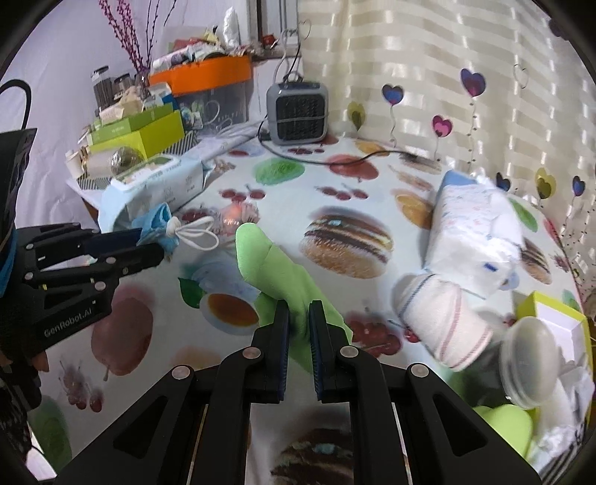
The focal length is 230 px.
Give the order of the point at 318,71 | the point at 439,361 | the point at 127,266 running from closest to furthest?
the point at 127,266
the point at 439,361
the point at 318,71

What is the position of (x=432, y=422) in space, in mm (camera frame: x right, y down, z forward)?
(37, 47, 41)

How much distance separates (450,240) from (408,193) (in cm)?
15.8

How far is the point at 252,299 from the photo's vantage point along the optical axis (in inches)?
7.36

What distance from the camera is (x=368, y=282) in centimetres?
19.5

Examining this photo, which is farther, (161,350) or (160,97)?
(160,97)

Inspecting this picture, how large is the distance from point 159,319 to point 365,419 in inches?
7.40

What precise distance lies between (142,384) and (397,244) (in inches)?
10.80

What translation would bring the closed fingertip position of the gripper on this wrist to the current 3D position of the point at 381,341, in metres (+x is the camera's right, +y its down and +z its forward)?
(0.064, 0.033, 0.028)

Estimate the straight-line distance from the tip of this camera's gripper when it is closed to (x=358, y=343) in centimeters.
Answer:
6.2

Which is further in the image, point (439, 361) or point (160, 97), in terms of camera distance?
point (160, 97)

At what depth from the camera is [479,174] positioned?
37.6 centimetres

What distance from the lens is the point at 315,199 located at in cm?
28.4

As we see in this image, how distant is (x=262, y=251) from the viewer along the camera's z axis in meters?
0.125

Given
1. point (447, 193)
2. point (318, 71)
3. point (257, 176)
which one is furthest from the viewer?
point (318, 71)

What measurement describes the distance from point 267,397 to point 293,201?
0.800 ft

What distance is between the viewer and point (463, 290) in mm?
180

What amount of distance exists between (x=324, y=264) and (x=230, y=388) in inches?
6.38

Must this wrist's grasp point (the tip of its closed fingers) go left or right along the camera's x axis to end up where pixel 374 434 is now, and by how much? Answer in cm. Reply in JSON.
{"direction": "right", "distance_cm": 1.9}

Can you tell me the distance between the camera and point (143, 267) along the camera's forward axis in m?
0.131

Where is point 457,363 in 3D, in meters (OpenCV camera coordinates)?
(0.109, 0.077, 0.113)

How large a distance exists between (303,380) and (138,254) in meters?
0.141

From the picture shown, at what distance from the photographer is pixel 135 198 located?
0.211 meters

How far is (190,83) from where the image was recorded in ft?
1.283

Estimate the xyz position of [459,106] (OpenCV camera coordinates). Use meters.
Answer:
(0.342, -0.302, 0.316)

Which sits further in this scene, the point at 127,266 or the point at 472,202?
the point at 472,202

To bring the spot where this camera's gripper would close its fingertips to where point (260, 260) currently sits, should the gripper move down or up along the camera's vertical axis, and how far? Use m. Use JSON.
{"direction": "up", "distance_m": 0.031}
